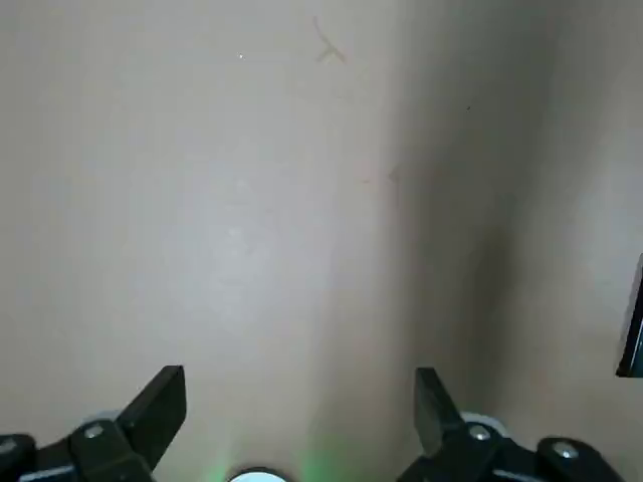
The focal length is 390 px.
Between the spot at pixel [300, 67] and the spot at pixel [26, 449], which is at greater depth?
the spot at pixel [300, 67]
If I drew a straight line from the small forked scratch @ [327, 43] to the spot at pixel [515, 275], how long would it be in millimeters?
The distance is about 449 mm.
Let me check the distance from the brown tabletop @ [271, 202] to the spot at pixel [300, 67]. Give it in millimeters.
I'd say 196 mm.
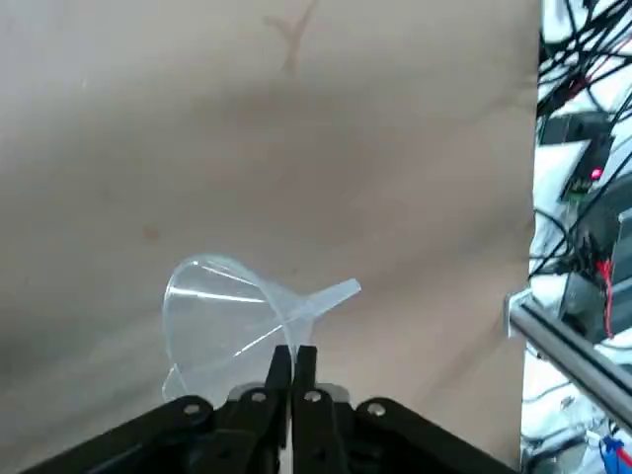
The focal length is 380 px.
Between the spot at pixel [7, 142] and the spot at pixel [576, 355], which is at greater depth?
the spot at pixel [576, 355]
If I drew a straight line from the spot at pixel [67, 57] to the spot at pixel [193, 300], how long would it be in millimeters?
The distance is about 186 mm.
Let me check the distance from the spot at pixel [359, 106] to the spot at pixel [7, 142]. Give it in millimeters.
I'd say 267 mm.
